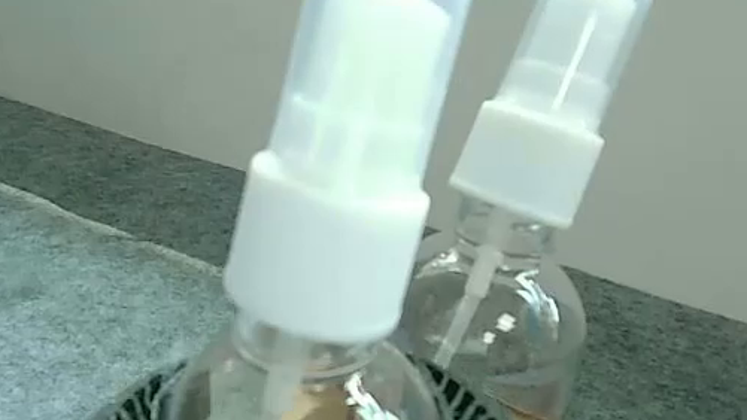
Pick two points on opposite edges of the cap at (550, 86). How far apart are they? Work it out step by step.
Actual size ~ 1.6 cm
Edges: (508, 69), (604, 109)
Size in the image = sqrt((604 - 508)**2 + (109 - 69)**2) = 104 px
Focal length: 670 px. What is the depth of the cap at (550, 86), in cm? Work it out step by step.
Distance from the camera = focal length * actual size / size in the image = 670 * 1.6 / 104 = 10.3 cm
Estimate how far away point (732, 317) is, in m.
0.302
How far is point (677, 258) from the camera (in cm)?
30.3
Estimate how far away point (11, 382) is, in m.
0.226
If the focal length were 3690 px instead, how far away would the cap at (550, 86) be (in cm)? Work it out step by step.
Distance from the camera = focal length * actual size / size in the image = 3690 * 1.6 / 104 = 56.8 cm
